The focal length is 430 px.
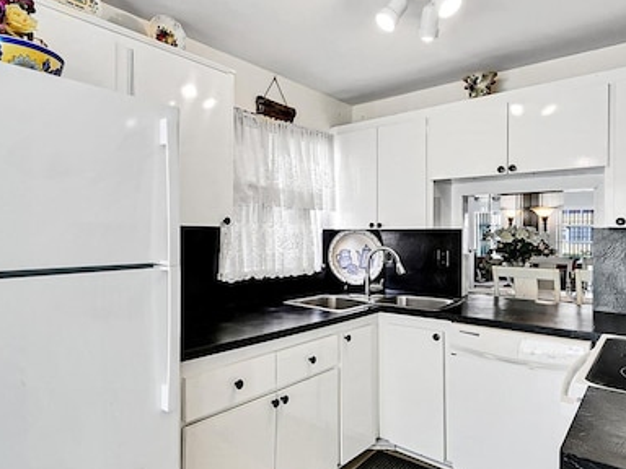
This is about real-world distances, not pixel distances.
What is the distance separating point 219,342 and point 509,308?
173 centimetres

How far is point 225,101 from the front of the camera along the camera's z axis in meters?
2.03

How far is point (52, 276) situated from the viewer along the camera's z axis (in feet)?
3.50

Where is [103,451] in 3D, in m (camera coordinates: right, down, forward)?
(-0.60, 0.62, 1.17)

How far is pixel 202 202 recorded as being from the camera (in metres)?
1.95

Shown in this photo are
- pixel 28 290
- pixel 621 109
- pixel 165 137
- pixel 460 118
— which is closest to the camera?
pixel 28 290

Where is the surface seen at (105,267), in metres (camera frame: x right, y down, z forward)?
(-0.59, 0.10, 1.18)

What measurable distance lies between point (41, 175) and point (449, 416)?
220cm

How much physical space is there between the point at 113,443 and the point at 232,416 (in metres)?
0.55

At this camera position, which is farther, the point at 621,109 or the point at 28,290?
the point at 621,109

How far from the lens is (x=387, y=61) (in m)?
2.60

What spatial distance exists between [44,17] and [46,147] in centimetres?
69

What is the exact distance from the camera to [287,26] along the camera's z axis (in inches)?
85.4

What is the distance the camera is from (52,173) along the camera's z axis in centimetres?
107

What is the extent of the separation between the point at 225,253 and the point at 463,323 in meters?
1.35

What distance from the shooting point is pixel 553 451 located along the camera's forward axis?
199 cm

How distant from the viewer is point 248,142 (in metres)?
2.57

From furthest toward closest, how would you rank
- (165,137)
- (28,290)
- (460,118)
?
(460,118), (165,137), (28,290)

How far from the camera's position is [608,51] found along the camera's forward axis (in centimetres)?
245

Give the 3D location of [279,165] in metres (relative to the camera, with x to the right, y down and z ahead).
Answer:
(-0.23, -0.44, 2.75)

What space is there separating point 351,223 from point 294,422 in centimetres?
149

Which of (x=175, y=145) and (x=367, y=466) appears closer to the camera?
(x=175, y=145)
